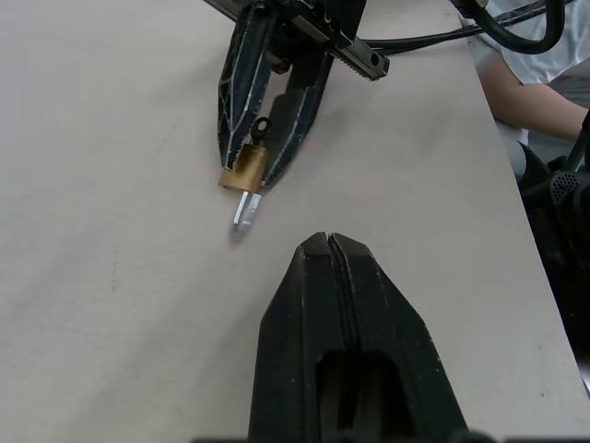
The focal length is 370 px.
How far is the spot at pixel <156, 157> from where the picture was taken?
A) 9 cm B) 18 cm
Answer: B) 18 cm
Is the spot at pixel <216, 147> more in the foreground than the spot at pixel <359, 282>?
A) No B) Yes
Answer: A) No
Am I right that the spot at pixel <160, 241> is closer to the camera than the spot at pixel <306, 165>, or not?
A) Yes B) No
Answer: A) Yes
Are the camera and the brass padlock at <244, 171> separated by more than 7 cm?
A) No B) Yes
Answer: B) Yes
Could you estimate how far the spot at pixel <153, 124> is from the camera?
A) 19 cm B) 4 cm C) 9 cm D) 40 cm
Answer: A) 19 cm
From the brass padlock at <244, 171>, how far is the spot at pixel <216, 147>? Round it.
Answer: 3 cm
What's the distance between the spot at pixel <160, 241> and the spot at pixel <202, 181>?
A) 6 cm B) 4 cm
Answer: B) 4 cm
